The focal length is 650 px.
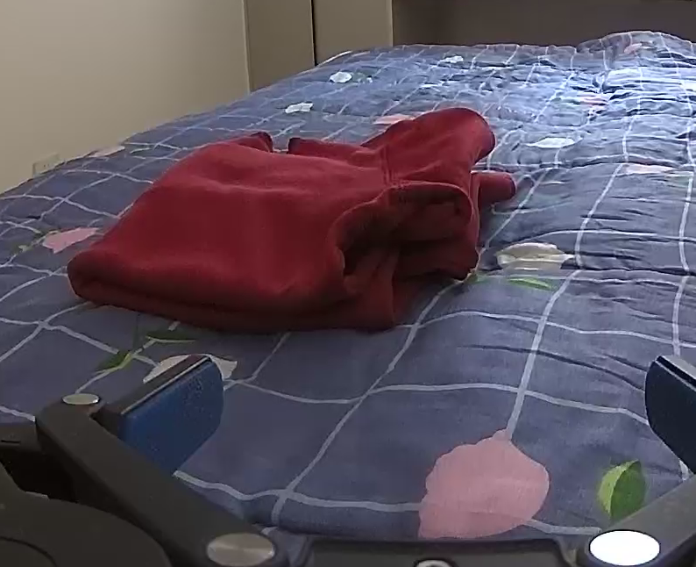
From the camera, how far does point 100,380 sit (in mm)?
315

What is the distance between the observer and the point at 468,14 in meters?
2.027

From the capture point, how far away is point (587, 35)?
6.080 feet

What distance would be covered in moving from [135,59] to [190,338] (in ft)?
5.162

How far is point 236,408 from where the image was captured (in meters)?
0.290

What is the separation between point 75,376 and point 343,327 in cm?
14.4

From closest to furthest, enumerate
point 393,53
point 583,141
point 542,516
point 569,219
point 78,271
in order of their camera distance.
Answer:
point 542,516
point 78,271
point 569,219
point 583,141
point 393,53

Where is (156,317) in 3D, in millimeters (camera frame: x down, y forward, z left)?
(21, 367, 110)

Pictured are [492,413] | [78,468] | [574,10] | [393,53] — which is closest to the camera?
[78,468]

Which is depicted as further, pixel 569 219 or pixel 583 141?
pixel 583 141

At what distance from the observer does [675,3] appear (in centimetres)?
166.2

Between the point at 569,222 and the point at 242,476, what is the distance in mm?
295

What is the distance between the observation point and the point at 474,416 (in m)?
0.243

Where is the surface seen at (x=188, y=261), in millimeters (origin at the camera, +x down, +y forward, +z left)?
(-11, 362, 90)

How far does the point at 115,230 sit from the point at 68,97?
4.290 ft

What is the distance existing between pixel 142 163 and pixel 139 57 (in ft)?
3.966

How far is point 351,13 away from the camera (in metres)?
1.970

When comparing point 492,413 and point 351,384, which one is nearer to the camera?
point 492,413

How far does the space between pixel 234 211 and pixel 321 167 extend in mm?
86

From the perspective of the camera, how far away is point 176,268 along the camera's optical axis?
35.8 centimetres

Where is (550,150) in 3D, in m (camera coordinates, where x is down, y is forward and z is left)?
(-0.131, 0.624, -0.201)

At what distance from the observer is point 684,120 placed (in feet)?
2.196

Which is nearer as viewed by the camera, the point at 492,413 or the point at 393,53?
the point at 492,413
